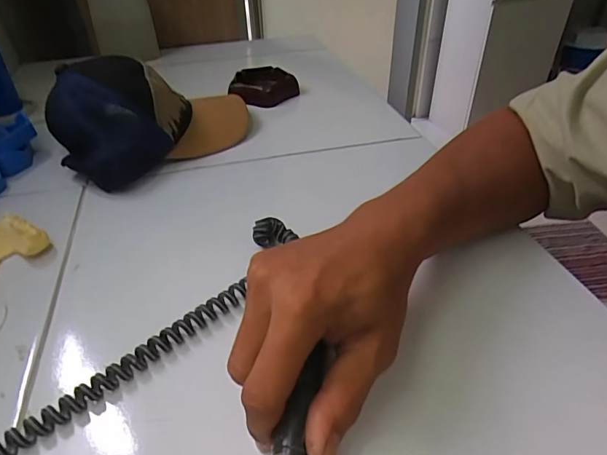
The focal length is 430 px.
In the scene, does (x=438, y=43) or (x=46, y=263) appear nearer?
(x=46, y=263)

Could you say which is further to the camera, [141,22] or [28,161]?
[141,22]

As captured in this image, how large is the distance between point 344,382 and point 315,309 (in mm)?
41

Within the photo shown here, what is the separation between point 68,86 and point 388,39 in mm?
1473

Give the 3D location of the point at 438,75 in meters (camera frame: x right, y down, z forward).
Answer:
(0.721, -0.817, 2.381)

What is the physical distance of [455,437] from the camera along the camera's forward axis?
0.821 ft

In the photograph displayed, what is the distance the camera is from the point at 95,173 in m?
0.445

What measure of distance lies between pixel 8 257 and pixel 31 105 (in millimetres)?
382

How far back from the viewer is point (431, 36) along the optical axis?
7.402 feet

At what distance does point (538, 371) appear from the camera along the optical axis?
295mm

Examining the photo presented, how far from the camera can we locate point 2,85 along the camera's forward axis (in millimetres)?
608

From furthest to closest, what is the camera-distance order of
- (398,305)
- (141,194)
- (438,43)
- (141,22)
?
(438,43)
(141,22)
(141,194)
(398,305)

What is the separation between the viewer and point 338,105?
4.452ft

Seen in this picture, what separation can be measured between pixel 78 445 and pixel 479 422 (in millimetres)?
238

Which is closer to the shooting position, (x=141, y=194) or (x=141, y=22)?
(x=141, y=194)

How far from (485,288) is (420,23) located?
1141 mm

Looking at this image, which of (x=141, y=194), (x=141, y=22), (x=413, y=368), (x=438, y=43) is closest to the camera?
(x=413, y=368)

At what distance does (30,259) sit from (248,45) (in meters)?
0.657

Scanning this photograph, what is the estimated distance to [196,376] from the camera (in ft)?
0.916

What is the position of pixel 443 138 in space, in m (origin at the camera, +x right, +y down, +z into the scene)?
(0.846, -0.539, 2.690)

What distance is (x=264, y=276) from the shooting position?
0.238m

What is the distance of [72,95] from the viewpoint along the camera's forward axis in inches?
17.65

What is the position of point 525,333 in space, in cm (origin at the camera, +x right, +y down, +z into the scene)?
(15.8, 7.6, 31.8)
